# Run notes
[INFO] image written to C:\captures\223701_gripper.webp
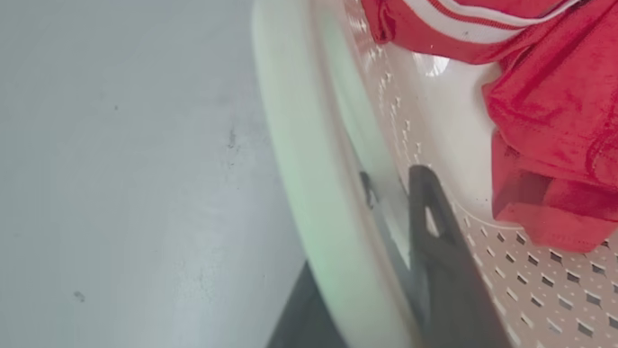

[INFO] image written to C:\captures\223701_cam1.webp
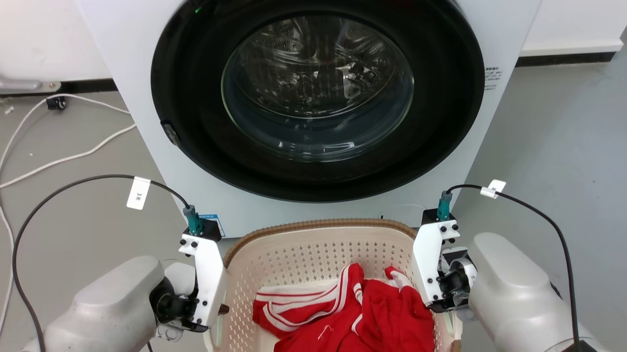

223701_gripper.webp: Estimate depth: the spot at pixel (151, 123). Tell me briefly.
That's 53.7 cm.
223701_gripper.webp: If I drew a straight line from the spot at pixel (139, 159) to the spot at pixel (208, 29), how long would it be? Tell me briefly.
Approximately 17.1 cm.
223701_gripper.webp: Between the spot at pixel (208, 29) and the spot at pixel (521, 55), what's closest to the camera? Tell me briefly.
The spot at pixel (521, 55) is closer.
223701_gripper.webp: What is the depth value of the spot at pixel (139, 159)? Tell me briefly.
It's about 55.2 cm away.
